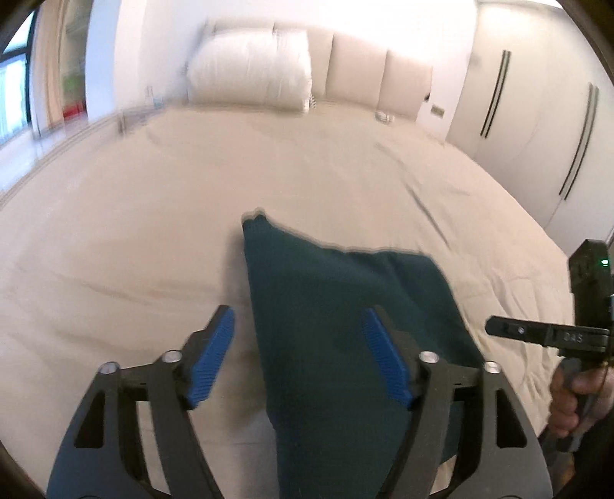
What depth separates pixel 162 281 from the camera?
210mm

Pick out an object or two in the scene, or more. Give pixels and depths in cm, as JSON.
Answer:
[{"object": "padded headboard", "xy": [368, 73], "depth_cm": 141.8}, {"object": "white pillow", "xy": [250, 69], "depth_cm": 82.3}, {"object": "beige bed sheet", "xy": [153, 214], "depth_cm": 28.0}, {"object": "dark teal folded garment", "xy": [338, 307], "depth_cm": 18.9}]

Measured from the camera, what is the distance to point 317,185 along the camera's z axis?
1.364 ft

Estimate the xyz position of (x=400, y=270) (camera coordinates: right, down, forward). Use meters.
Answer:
(0.111, 0.024, 0.247)

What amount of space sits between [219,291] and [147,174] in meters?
0.305

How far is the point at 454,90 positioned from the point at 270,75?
199.9 cm

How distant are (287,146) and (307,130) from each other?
0.215 m

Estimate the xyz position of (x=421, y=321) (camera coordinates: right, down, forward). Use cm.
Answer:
(12.2, 7.3, 21.0)

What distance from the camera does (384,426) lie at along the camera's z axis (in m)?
0.115

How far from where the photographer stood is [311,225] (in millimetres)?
321

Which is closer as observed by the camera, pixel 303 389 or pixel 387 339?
pixel 387 339

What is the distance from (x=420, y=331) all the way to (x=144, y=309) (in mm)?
262

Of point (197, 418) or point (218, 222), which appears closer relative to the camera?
point (197, 418)

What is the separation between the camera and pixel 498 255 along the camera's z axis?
0.368 metres

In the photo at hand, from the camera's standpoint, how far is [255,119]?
0.730m

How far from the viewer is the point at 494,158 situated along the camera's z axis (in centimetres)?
150.2

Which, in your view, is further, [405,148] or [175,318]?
[405,148]

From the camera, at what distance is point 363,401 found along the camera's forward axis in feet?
0.424
